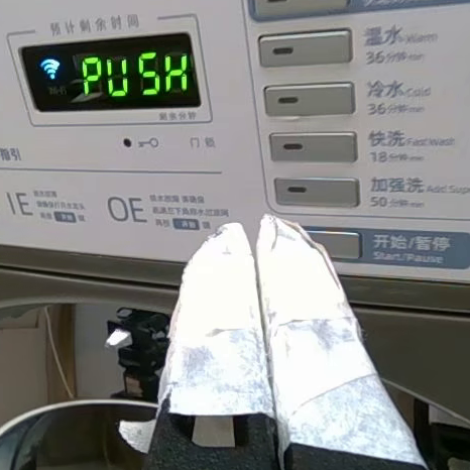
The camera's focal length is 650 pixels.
<question>What's the display's width? (in cm)</question>
<answer>2.5</answer>
<question>Say the depth of the display. (in cm)</question>
<answer>24.7</answer>
